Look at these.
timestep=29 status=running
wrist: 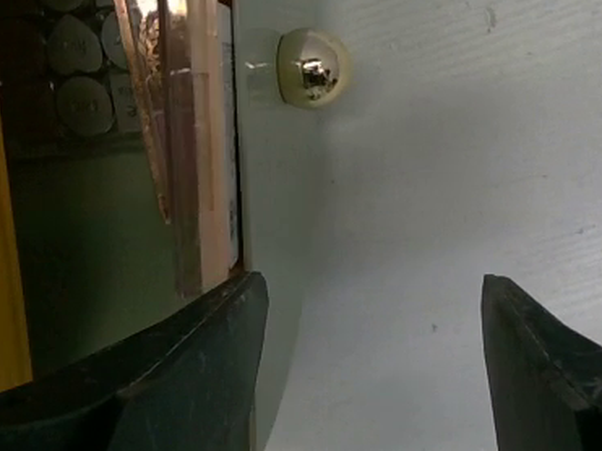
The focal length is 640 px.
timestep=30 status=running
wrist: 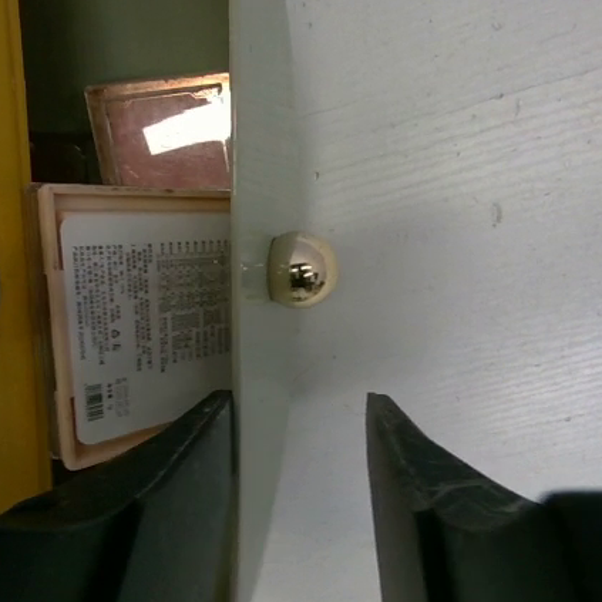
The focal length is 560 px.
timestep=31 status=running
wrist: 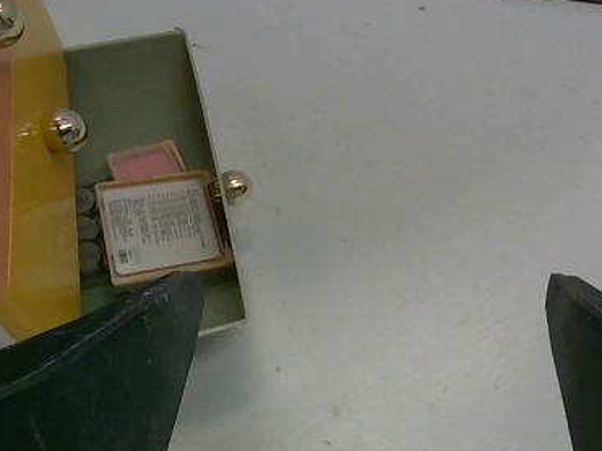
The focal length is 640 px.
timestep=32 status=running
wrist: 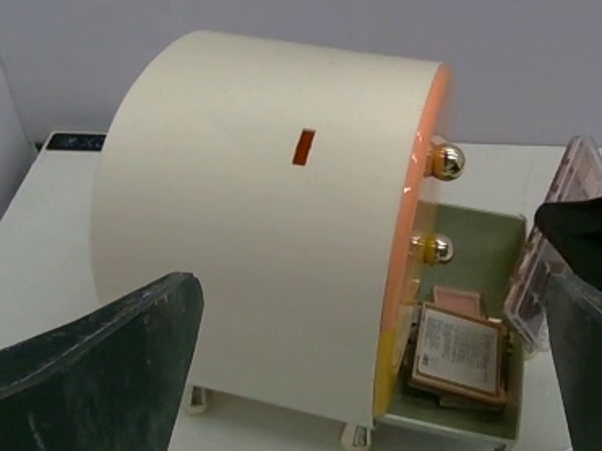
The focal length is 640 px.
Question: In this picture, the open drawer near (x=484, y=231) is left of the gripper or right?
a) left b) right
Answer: b

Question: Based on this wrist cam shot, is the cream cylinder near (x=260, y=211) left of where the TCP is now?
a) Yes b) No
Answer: a

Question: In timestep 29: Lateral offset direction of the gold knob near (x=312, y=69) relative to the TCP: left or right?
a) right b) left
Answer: b

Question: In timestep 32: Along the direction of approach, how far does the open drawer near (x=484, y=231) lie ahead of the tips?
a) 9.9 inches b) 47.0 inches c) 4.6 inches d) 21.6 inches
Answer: a

